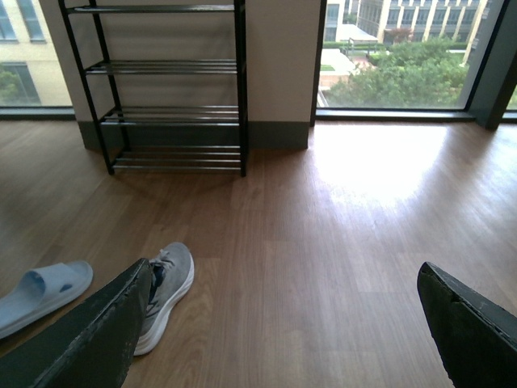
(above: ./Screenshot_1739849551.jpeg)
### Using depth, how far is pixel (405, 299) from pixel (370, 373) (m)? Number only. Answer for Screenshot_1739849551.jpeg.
0.197

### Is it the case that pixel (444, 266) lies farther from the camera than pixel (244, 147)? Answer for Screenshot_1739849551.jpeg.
No

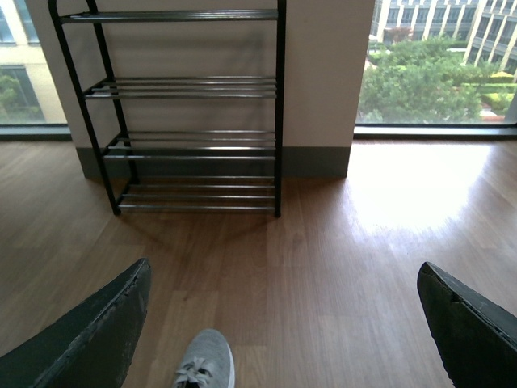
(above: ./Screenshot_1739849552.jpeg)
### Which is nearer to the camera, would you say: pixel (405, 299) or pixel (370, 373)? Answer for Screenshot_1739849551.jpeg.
pixel (370, 373)

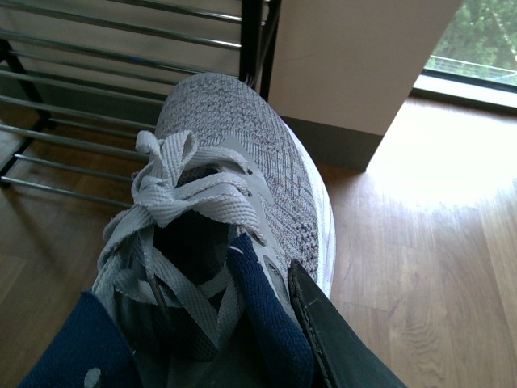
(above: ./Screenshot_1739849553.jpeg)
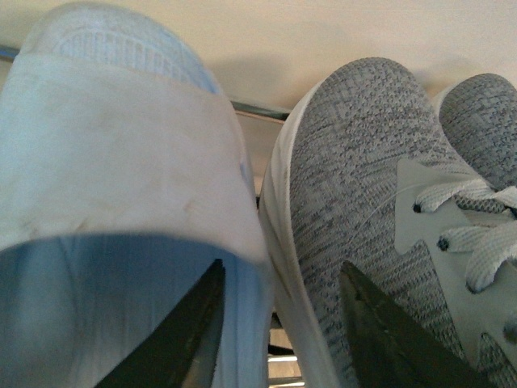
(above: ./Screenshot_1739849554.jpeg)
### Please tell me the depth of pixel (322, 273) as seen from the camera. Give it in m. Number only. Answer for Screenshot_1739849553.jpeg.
0.127

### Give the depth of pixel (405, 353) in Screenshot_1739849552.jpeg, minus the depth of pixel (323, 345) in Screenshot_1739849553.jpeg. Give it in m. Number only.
0.534

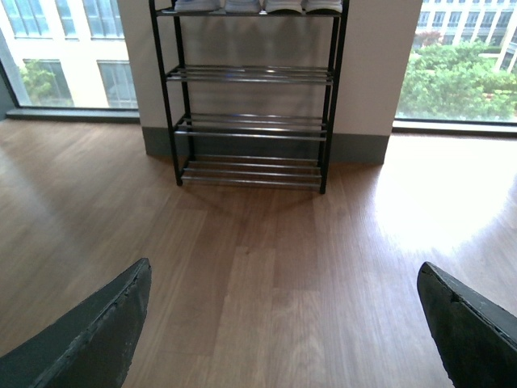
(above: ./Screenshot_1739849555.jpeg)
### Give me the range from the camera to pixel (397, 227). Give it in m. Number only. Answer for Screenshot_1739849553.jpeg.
0.724

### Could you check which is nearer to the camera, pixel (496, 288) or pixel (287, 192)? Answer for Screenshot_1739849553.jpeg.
pixel (287, 192)

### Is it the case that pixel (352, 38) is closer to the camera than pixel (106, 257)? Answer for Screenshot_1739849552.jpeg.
No

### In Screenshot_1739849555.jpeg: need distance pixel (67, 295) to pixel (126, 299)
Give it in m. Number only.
0.789

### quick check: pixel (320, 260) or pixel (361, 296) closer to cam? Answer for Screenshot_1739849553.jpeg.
pixel (320, 260)

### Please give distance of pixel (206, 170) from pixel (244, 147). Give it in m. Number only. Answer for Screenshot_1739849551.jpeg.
0.159

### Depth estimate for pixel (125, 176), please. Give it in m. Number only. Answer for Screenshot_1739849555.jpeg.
1.204

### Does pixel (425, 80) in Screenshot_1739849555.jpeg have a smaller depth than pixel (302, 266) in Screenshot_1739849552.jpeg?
No

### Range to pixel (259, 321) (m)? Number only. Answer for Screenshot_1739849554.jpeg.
0.101

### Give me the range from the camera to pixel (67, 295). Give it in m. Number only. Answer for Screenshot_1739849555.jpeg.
0.730

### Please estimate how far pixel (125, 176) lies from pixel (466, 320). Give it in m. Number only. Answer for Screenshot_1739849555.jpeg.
1.259

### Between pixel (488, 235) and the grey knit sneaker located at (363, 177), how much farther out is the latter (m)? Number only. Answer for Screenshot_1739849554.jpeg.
0.034

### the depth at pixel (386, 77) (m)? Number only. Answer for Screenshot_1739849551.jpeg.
1.605

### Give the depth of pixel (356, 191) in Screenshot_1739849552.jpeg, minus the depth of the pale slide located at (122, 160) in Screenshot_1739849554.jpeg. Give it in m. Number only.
0.979

